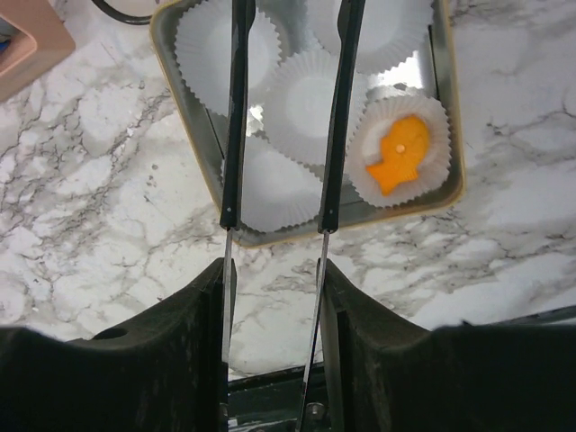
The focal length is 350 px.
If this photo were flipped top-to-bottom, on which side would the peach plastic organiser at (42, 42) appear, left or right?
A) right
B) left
B
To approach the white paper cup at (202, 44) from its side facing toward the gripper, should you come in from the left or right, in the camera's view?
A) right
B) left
A
